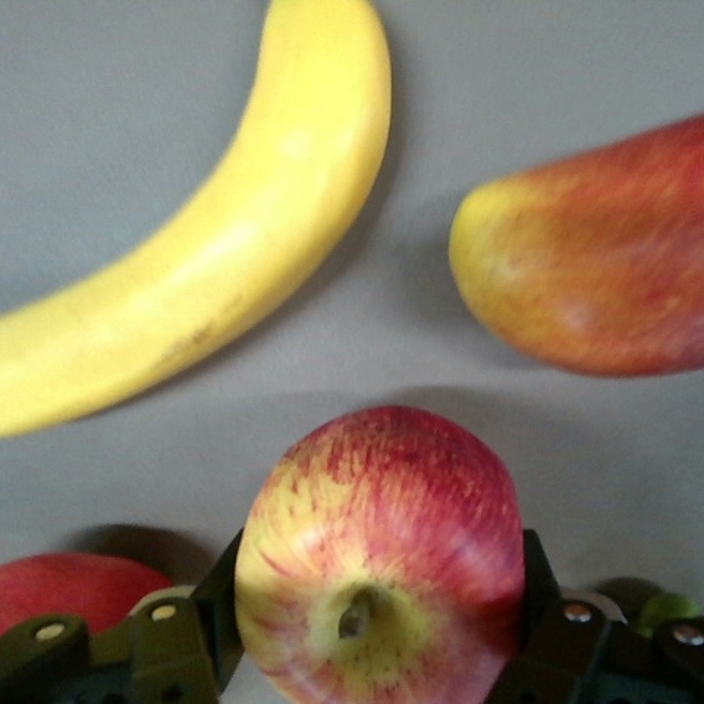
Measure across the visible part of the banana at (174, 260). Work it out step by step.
Actual size: about 16.1 cm
Opposite edges: (9, 435), (385, 38)
Size in the image = sqrt((385 - 9)^2 + (435 - 38)^2) = 547 px
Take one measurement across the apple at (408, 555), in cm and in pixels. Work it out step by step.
Actual size: about 6.3 cm
Opposite edges: (238, 555), (522, 555)
Size in the image = 522 - 238 = 284 px
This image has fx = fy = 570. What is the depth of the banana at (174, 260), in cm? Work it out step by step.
Depth = focal length * actual size / size in the image = 570 * 16.1 / 547 = 16.8 cm
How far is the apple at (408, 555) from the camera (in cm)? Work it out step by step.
Depth = focal length * actual size / size in the image = 570 * 6.3 / 284 = 12.6 cm
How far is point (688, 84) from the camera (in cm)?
17.3
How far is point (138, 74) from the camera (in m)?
0.18
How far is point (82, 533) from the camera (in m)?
0.20
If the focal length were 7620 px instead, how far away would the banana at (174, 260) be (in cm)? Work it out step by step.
Depth = focal length * actual size / size in the image = 7620 * 16.1 / 547 = 224.3 cm
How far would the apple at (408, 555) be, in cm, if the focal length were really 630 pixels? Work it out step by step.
Depth = focal length * actual size / size in the image = 630 * 6.3 / 284 = 14.0 cm
